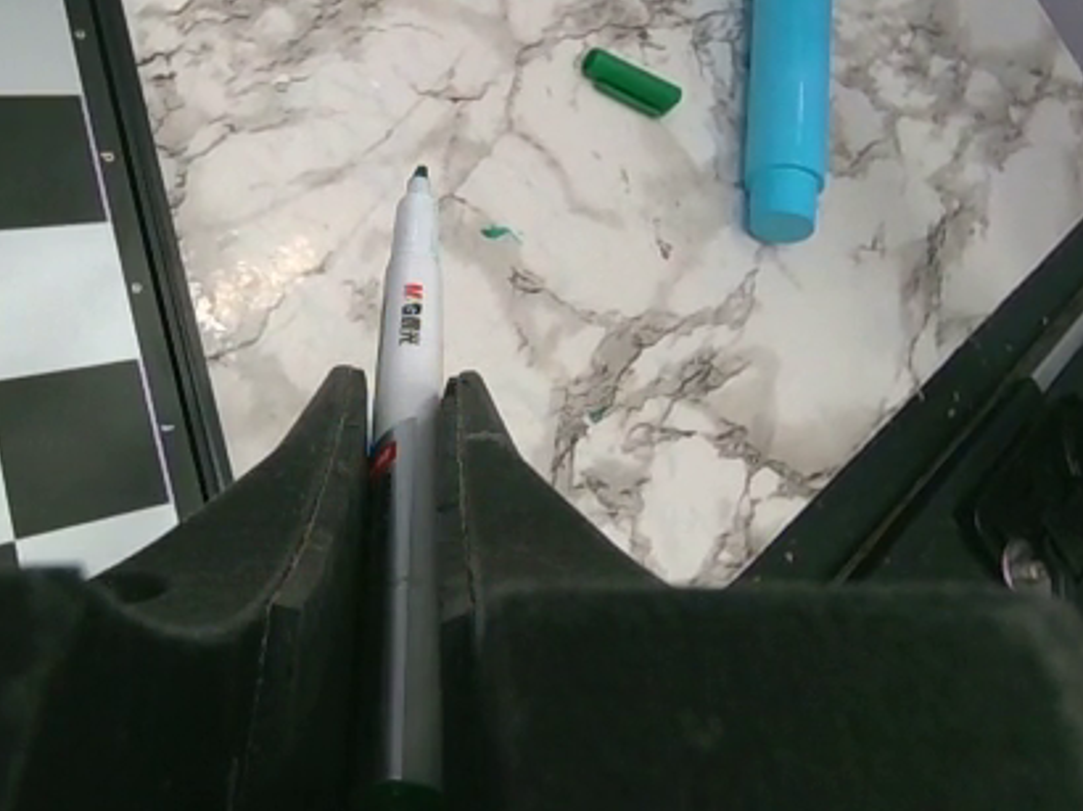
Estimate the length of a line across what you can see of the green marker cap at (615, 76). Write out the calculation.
Real size ≈ 4.0 cm
Edge pixels: (585, 61), (673, 105)
Size in the image = √((673 - 585)² + (105 - 61)²) = 98 px
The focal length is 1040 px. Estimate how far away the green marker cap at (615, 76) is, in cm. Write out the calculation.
Depth = focal length · real size / size in the image = 1040 · 4.0 / 98 = 42.4 cm
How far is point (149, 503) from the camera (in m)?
0.238
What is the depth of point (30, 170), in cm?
25.1
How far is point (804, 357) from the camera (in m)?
0.408
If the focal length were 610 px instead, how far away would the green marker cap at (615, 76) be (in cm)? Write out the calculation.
Depth = focal length · real size / size in the image = 610 · 4.0 / 98 = 24.9 cm
